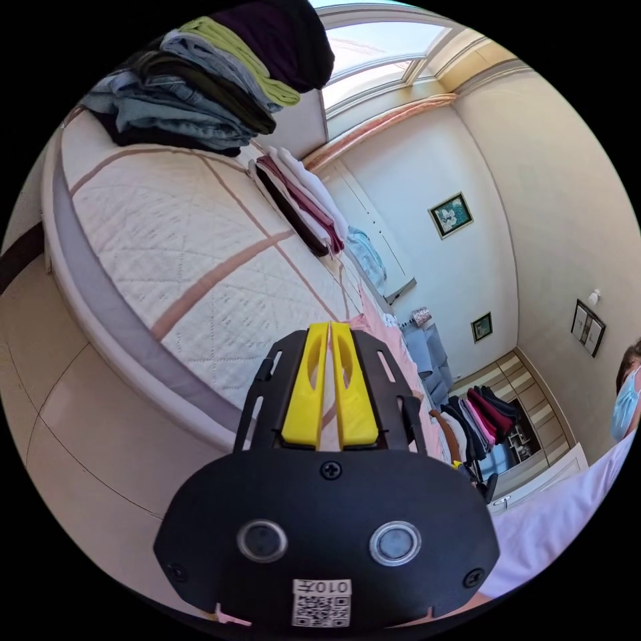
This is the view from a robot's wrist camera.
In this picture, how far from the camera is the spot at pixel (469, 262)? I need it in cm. Around 268.2 cm.
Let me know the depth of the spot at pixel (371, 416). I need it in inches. The depth is 2.7 in.
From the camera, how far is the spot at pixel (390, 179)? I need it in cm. Estimated at 215.3 cm.
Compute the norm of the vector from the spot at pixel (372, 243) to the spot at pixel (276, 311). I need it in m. roughly 2.847 m
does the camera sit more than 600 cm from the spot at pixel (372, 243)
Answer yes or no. no
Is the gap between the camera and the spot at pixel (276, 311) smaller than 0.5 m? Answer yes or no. yes
